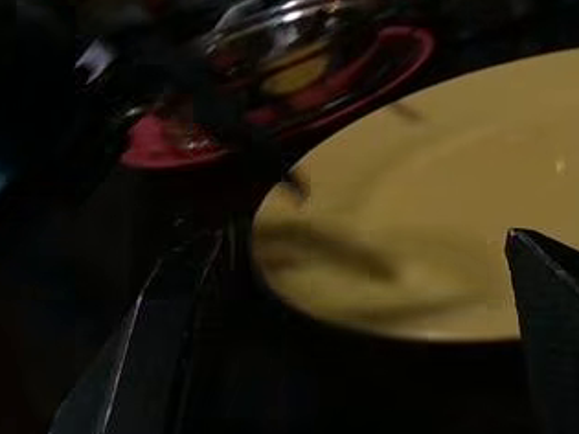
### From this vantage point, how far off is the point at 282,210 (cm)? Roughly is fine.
31

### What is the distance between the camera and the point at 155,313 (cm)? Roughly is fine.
9

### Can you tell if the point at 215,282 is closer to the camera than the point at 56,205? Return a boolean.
True

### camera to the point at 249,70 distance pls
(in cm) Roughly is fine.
42

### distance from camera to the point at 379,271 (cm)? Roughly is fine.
26

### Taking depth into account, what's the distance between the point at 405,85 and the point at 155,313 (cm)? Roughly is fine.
36

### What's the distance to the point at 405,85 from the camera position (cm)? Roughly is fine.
42

